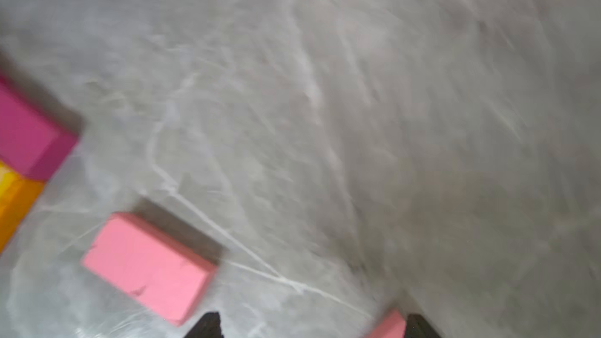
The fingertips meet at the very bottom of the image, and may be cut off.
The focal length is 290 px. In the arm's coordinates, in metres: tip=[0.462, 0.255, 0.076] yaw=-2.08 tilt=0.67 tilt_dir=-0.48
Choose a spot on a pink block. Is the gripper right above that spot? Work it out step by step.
Pink block: at (135, 257)
Where the gripper would land: (316, 293)
Gap right in the image ≈ -0.093 m
Gap up in the image ≈ 0.018 m
Image right, in the arm's axes = (cos(yaw), sin(yaw)) = (cos(-2.08), sin(-2.08)) = (-0.487, -0.873)
Image up, in the arm's axes = (-sin(yaw), cos(yaw)) = (0.873, -0.487)
Move = gap right × image right + gap up × image up = -0.093 × (-0.487, -0.873) + 0.018 × (0.873, -0.487) = (0.061, 0.072) m
New position = tip + move = (0.462, 0.255) + (0.061, 0.072) = (0.523, 0.327) m
Distance to move = √(0.061² + 0.072²) = 0.094 m
Lined up (within 0.02 m)? 0.094 ≥ 0.02, so no
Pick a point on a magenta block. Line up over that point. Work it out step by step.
Magenta block: at (24, 138)
Where the gripper would land: (316, 293)
Gap right in the image ≈ -0.160 m
Gap up in the image ≈ 0.076 m
Image right, in the arm's axes = (cos(yaw), sin(yaw)) = (cos(-2.08), sin(-2.08)) = (-0.487, -0.873)
Image up, in the arm's axes = (-sin(yaw), cos(yaw)) = (0.873, -0.487)
Move = gap right × image right + gap up × image up = -0.160 × (-0.487, -0.873) + 0.076 × (0.873, -0.487) = (0.144, 0.103) m
New position = tip + move = (0.462, 0.255) + (0.144, 0.103) = (0.606, 0.358) m
Distance to move = √(0.144² + 0.103²) = 0.177 m
Lined up before moving (within 0.02 m)? 0.177 ≥ 0.02, so no
